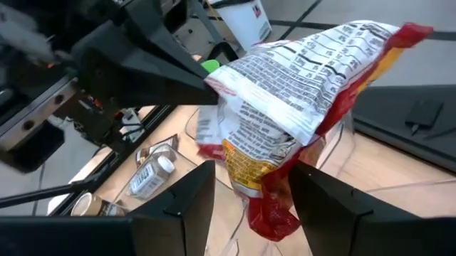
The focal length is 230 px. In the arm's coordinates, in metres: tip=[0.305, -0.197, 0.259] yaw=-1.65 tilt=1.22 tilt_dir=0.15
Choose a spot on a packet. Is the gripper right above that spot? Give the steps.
Packet: at (288, 88)
Spot straight below the gripper: (251, 168)
Gap right in the image: about 0.029 m
Gap up in the image: about 0.022 m
Image right, in the arm's axes = (cos(yaw), sin(yaw)) = (cos(-1.65), sin(-1.65)) = (-0.079, -0.997)
Image up, in the arm's axes = (-sin(yaw), cos(yaw)) = (0.997, -0.079)
Move = gap right * image right + gap up * image up = 0.029 * (-0.079, -0.997) + 0.022 * (0.997, -0.079) = (0.020, -0.031) m
Target = tip + move = (0.305, -0.197) + (0.020, -0.031) = (0.325, -0.228) m
Distance to move = sqrt(0.020^2 + (-0.031)^2) = 0.037 m
Lined up (within 0.02 m)? 0.037 >= 0.02, so no
